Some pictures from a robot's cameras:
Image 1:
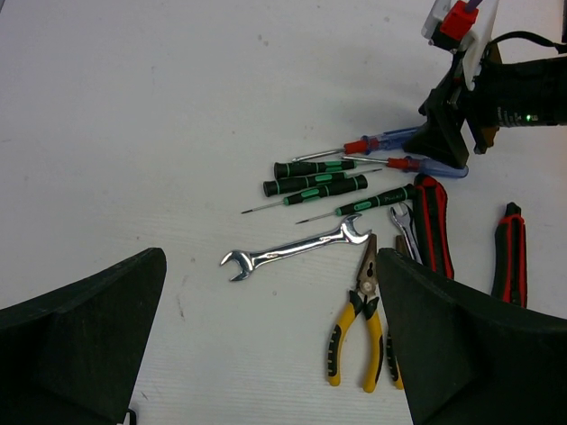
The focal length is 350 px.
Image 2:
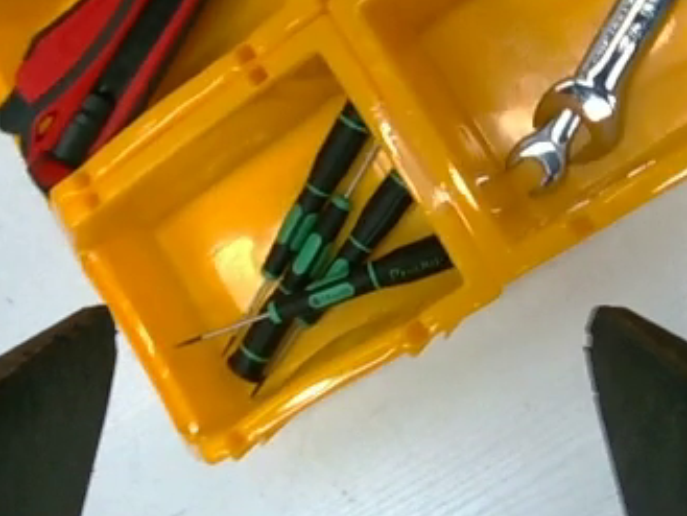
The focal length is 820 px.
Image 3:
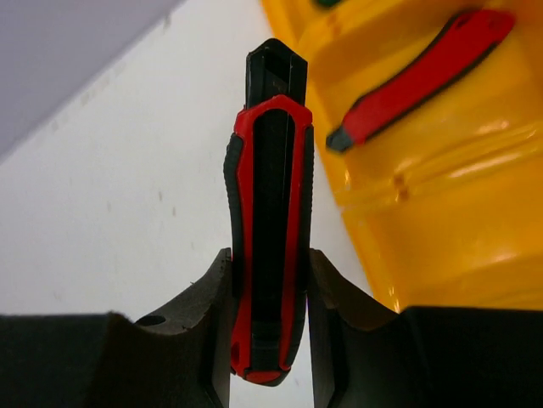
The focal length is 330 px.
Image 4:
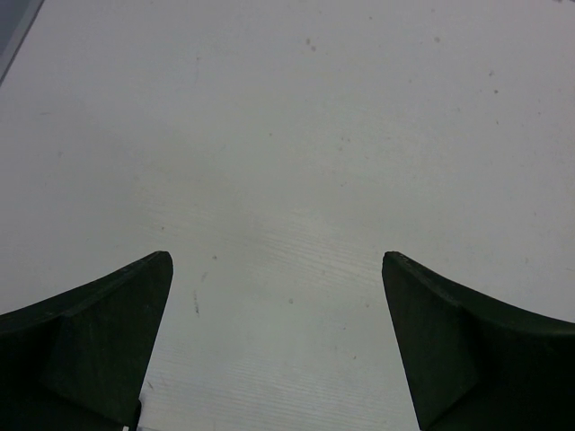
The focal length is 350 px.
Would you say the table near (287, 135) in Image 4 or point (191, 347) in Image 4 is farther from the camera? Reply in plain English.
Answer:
The table near (287, 135) in Image 4 is more distant.
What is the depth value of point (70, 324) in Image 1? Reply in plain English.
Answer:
0.085m.
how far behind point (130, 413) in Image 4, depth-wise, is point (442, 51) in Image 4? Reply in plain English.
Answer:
I'd say 0.373m.
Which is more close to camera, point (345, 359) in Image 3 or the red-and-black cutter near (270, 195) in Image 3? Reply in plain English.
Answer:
point (345, 359) in Image 3
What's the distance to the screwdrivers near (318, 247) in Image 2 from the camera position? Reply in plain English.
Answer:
Maybe 0.372m.
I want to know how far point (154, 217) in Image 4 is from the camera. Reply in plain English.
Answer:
Around 0.364m.
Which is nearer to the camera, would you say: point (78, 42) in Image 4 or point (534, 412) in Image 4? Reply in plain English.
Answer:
Point (534, 412) in Image 4, by the look of it.
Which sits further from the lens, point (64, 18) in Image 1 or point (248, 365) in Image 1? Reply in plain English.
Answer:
That would be point (64, 18) in Image 1.
